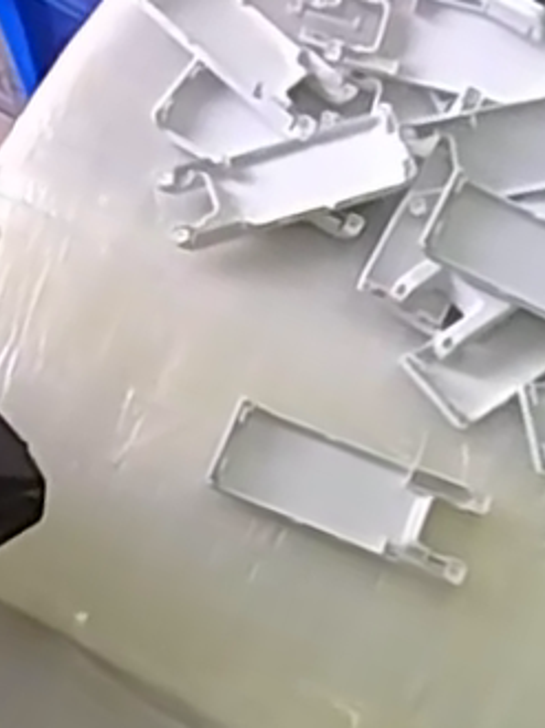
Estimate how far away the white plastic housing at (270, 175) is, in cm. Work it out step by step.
Endpoints: (173, 232), (413, 161)
Physical span ≈ 10.7 cm
Span in the image = √((413 - 173)² + (232 - 161)²) = 250 px
Focal length ≈ 1310 px
Distance from the camera = focal length · physical span / span in the image = 1310 · 10.7 / 250 = 56.1 cm
